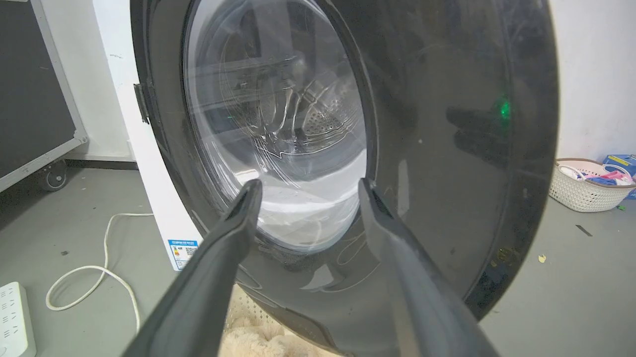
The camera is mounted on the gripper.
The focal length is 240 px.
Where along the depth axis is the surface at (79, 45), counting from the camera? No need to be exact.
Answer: Roughly 833 mm
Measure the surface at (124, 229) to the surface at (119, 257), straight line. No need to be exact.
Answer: Roughly 125 mm
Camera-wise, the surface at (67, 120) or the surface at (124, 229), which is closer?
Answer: The surface at (124, 229)
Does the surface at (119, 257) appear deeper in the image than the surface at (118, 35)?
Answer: Yes
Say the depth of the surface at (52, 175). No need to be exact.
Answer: Roughly 904 mm
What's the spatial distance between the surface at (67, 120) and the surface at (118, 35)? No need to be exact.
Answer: Roughly 889 mm
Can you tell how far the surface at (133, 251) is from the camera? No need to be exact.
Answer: Roughly 690 mm
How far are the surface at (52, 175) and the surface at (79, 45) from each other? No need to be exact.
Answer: Roughly 511 mm
